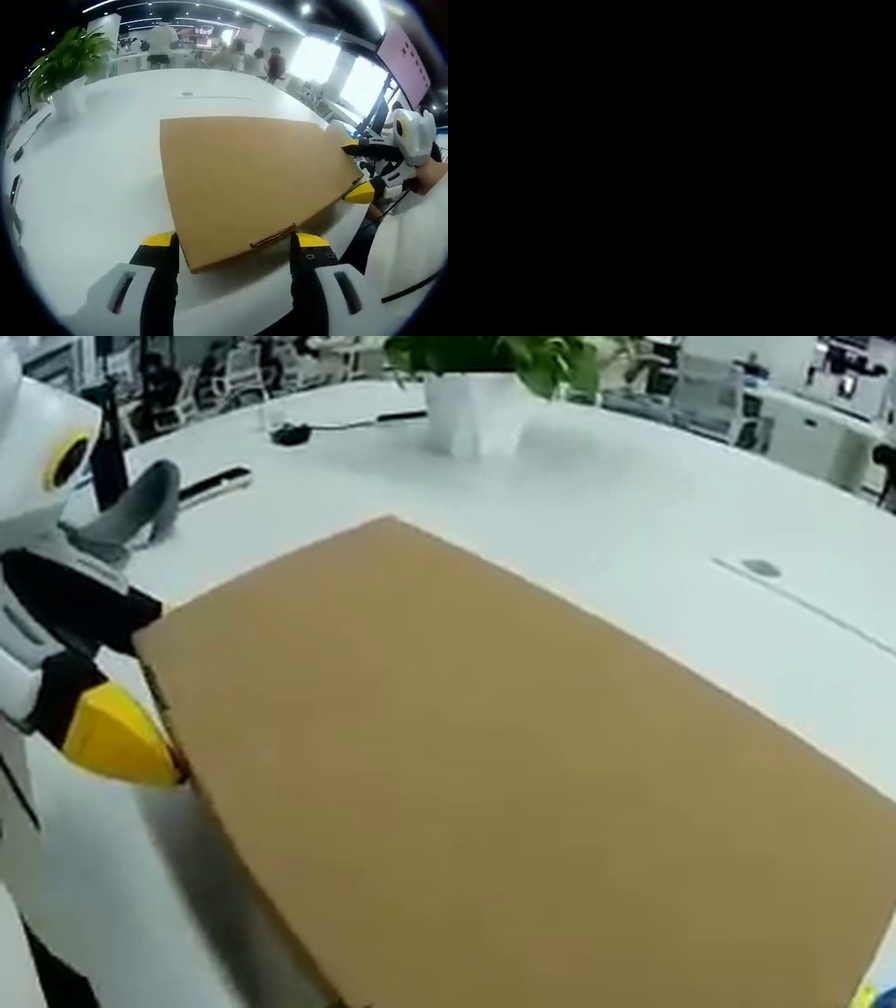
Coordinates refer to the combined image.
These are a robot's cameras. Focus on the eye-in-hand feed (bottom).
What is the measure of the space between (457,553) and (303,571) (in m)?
0.074

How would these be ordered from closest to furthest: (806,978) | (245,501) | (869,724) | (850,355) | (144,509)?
(806,978) → (869,724) → (144,509) → (245,501) → (850,355)

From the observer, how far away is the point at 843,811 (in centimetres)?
11.5

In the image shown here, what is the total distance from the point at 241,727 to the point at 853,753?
331 millimetres

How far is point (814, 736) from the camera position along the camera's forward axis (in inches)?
11.13

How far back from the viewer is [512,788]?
0.137 m

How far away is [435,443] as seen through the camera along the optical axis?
0.782 meters

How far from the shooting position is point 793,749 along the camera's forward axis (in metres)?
0.135

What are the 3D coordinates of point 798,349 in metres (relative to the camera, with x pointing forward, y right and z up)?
(3.673, 2.879, 3.194)

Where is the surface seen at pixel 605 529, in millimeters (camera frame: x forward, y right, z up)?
(526, 151, 147)

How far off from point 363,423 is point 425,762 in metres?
1.022

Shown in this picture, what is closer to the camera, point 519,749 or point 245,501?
point 519,749

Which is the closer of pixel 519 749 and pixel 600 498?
pixel 519 749

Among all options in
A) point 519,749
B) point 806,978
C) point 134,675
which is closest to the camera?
point 806,978

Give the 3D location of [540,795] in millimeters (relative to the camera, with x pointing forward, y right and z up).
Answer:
(133, 23, -31)

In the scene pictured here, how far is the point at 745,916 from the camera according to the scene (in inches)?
3.86

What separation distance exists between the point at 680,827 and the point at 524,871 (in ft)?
0.131

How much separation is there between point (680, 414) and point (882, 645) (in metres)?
2.910

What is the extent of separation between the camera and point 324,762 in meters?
0.158

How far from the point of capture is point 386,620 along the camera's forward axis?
21.5 cm

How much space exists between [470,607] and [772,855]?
0.476 feet

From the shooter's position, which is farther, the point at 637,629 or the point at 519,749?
the point at 637,629

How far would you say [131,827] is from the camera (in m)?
0.260
